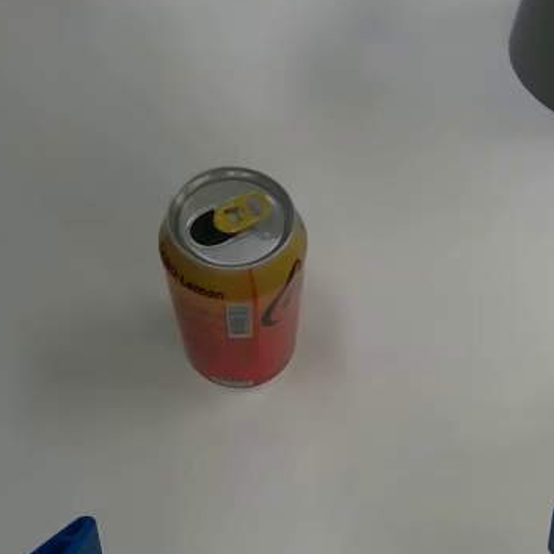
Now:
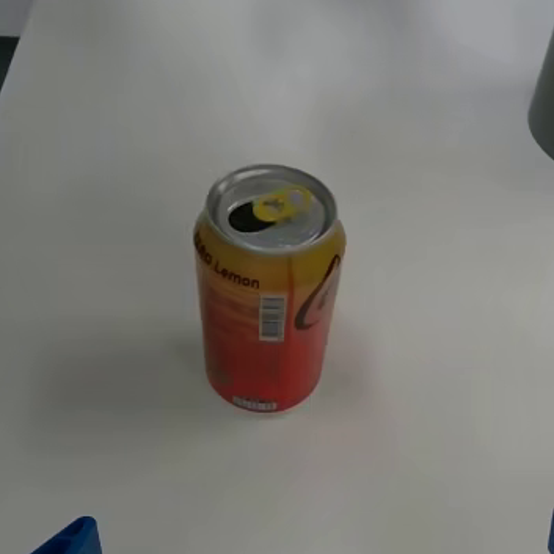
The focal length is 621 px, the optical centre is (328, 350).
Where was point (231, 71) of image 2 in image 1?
[196, 5]
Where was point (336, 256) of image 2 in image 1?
[297, 261]
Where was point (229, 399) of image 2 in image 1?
[208, 377]
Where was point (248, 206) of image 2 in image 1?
[209, 216]
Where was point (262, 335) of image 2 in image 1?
[232, 333]
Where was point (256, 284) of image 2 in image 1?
[220, 296]
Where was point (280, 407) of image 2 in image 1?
[256, 383]
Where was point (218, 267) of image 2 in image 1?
[184, 280]
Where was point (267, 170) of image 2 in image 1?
[224, 173]
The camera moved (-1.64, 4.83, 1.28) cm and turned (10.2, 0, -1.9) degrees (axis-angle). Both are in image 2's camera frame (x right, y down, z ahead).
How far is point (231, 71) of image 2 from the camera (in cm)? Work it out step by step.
Match in image 1: (196, 5)
Lens distortion: small
Corrected for the turn = (196, 5) rotated by (-10.2, 0, 1.9) degrees = (215, 134)
Parallax in y = 134 − 71 = 63 px
Pixels from centre = 134 − 350 = -216 px
Depth = (focal length × move down − pixels from centre × move ahead) ÷ parallax = (621 × 4.83 − (-216) × 1.28) ÷ 63 = (2999.43 − (-276.48)) ÷ 63 = 3275.91 ÷ 63 = 52.0 cm
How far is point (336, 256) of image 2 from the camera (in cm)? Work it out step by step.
Match in image 1: (297, 261)
Lens distortion: small
Corrected for the turn = (297, 261) rotated by (-10.2, 0, 1.9) degrees = (298, 371)
Parallax in y = 371 − 256 = 115 px
Pixels from centre = 371 − 350 = 21 px
Depth = (focal length × move down − pixels from centre × move ahead) ÷ parallax = (621 × 4.83 − 21 × 1.28) ÷ 115 = (2999.43 − 26.88) ÷ 115 = 2972.55 ÷ 115 = 25.8 cm
